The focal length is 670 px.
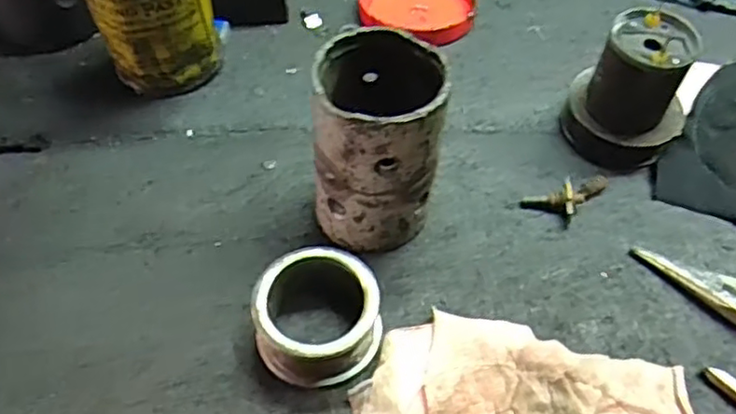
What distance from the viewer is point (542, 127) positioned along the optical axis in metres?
0.458

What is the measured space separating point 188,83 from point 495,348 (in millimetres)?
273

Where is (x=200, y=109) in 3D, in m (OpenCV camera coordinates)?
(-0.116, -0.067, 0.461)

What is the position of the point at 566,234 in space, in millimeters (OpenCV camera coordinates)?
(118, 16, 398)

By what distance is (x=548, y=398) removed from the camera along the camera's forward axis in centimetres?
32.5

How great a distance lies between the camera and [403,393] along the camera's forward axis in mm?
325

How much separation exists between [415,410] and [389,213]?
102 millimetres

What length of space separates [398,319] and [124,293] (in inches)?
6.01

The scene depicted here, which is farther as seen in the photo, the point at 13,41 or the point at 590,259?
the point at 13,41

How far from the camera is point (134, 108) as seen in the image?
46.2cm

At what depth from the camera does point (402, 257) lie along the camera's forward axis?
38.5cm

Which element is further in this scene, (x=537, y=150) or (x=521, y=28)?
(x=521, y=28)

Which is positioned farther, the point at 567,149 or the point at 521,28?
the point at 521,28

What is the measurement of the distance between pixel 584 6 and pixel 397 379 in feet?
1.230

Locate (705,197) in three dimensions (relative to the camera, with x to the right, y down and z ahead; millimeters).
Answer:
(205, -6, 409)

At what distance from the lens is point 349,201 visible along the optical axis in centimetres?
35.1

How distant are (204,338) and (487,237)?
17.1cm

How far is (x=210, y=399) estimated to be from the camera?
13.10 inches

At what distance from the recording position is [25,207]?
407mm

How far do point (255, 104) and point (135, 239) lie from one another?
12.7cm

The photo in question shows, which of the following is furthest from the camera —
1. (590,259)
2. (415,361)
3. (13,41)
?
(13,41)

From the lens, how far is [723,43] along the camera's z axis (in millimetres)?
525

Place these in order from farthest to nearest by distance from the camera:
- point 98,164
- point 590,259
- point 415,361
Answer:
1. point 98,164
2. point 590,259
3. point 415,361
